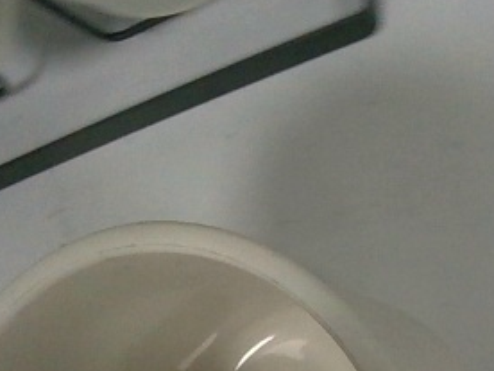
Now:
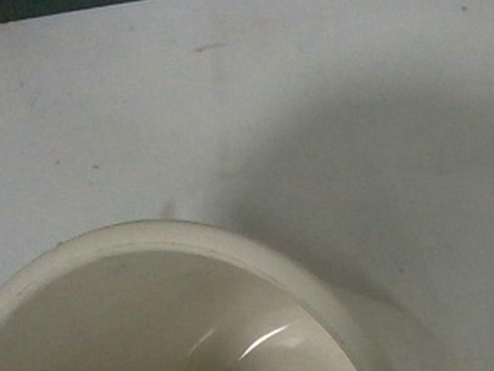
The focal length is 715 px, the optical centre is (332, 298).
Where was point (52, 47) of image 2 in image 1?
out of view
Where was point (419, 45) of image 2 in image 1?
[203, 171]
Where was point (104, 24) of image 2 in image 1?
out of view
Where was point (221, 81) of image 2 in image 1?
[69, 236]
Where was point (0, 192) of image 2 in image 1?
out of view
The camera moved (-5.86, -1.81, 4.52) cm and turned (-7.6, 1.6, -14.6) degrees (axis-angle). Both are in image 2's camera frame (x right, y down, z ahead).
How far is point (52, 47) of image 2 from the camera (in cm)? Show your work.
In image 1: out of view, so can't triangulate
Depth by eye ≈ 22.6 cm
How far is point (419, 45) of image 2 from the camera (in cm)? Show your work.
In image 1: (203, 171)
Lens distortion: small
Corrected for the turn = (203, 171) rotated by (7.6, -1.6, 14.6) degrees = (228, 38)
Parallax in x = 228 - 419 = -191 px
Pixels from centre = 228 - 332 = -104 px
Depth = (focal length · move right - pixels from centre · move ahead) / parallax = (715 · (-5.86) - (-104) · 4.52) / (-191) = (-4189.9 - (-470.08)) / (-191) = -3719.82 / (-191) = 19.5 cm
